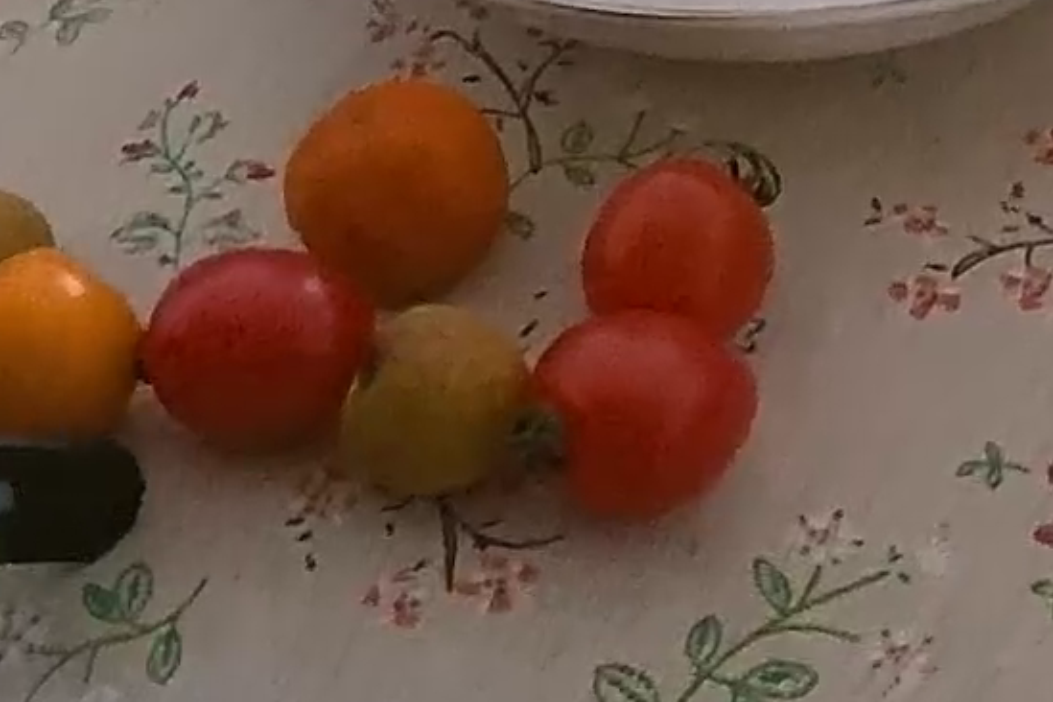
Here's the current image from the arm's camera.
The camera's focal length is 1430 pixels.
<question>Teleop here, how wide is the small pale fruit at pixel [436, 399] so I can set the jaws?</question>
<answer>2.3 cm.</answer>
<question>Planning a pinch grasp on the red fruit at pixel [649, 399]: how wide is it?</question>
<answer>2.7 cm.</answer>
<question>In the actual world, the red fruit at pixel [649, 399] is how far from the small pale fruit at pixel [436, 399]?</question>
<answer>3.0 cm.</answer>
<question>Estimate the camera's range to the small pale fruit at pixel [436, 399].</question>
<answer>19.5 cm.</answer>
